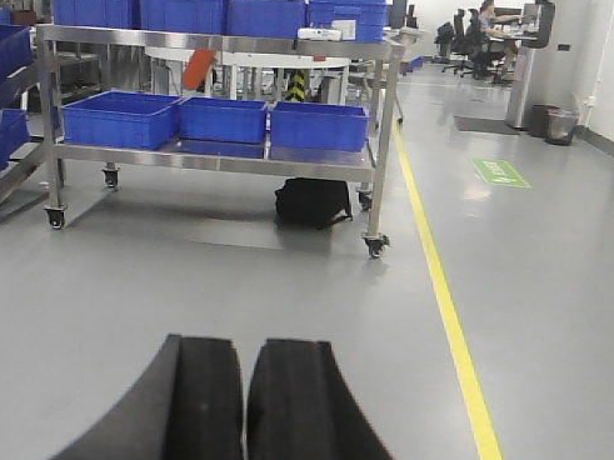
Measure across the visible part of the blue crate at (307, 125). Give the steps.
Physical span ≈ 42.6 cm
Edge pixels: (272, 123), (367, 129)
Span in pixels = √((367 - 272)² + (129 - 123)²) = 95 px
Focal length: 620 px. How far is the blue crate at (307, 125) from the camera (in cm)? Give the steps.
Depth = focal length × physical span / span in pixels = 620 × 42.6 / 95 = 278.0 cm
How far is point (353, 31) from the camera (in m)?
2.443
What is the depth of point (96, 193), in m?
3.238
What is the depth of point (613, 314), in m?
2.179
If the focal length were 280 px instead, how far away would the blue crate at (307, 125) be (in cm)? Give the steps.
Depth = focal length × physical span / span in pixels = 280 × 42.6 / 95 = 125.6 cm
